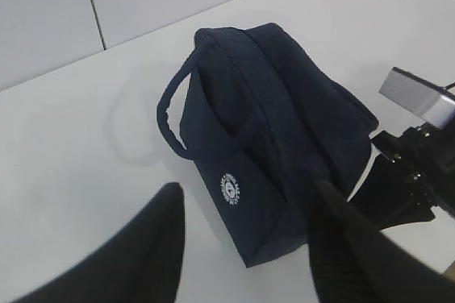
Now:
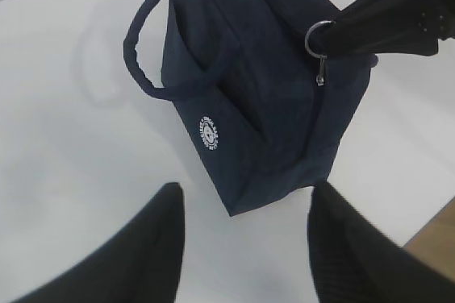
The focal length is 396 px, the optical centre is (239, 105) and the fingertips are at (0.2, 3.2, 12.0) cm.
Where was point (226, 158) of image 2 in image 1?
[246, 214]
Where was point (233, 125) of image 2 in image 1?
[256, 185]
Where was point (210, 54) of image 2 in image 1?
[238, 122]
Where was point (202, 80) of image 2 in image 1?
[229, 144]
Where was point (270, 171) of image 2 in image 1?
[288, 230]
